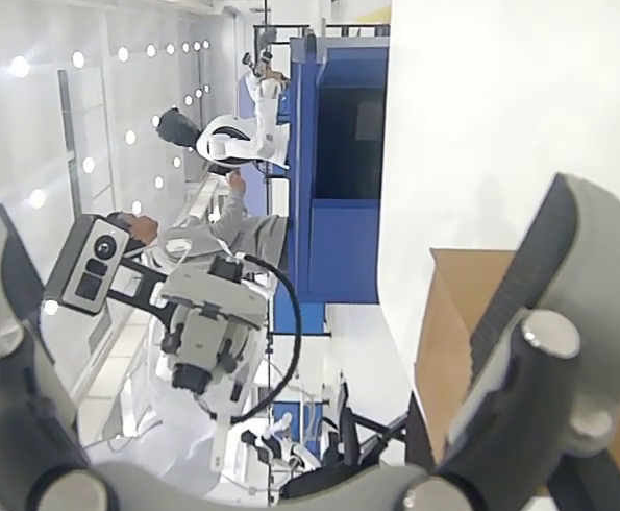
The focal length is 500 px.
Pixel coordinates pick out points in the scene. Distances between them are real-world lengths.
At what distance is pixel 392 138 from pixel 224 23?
6320mm

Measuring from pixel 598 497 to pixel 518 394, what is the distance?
25mm

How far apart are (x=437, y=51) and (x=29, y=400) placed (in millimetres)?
520

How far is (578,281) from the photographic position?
0.288 ft

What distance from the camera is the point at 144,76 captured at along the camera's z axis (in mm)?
6175

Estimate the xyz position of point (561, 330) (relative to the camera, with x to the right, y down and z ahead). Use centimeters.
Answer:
(3.8, 1.1, 8.3)

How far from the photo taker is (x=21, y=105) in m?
4.754

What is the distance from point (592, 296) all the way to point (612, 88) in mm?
214

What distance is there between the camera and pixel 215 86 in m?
6.435

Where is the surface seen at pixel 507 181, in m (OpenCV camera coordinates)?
(0.141, -0.053, 0.368)

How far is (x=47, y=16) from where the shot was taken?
495.0 centimetres

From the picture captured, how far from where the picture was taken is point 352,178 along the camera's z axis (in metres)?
1.329

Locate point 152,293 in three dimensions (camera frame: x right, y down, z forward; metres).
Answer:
(-0.122, 0.031, 0.398)

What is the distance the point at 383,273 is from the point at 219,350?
449 mm

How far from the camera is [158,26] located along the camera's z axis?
6101 millimetres

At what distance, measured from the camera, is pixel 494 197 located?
15.47 inches

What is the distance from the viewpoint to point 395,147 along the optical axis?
0.670m
